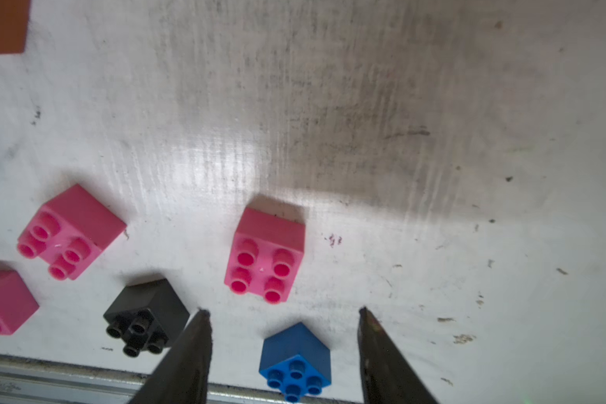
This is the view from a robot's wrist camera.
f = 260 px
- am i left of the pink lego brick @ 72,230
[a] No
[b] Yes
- a
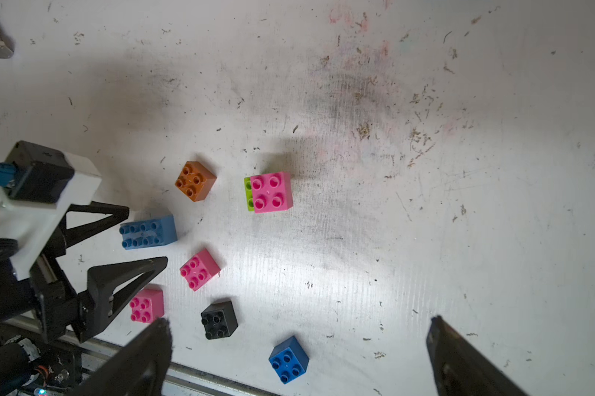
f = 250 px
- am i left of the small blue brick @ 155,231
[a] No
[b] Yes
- a
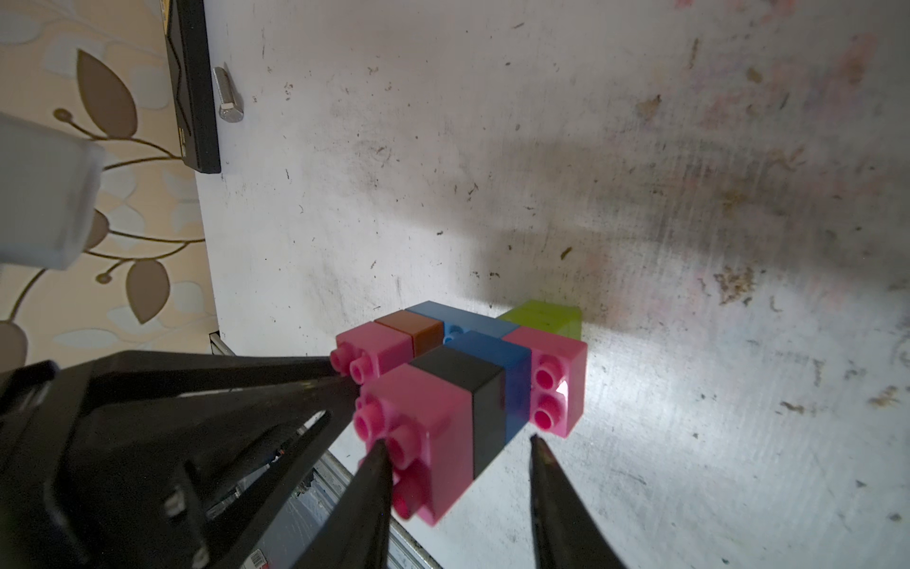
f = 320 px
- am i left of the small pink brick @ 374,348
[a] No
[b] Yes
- a
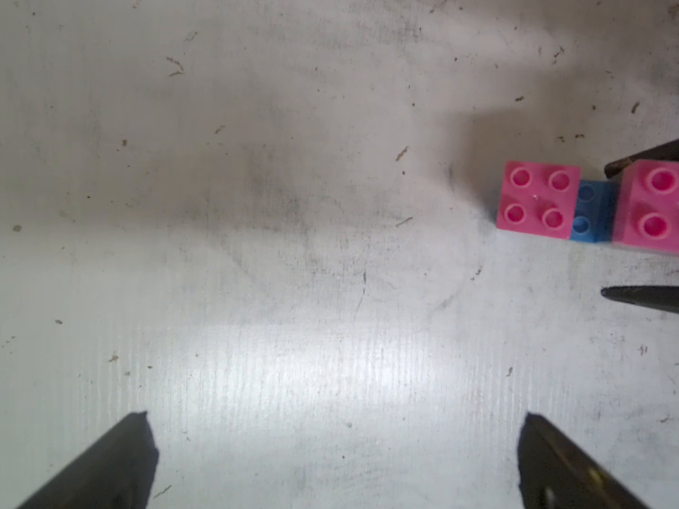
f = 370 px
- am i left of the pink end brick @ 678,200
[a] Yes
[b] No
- a
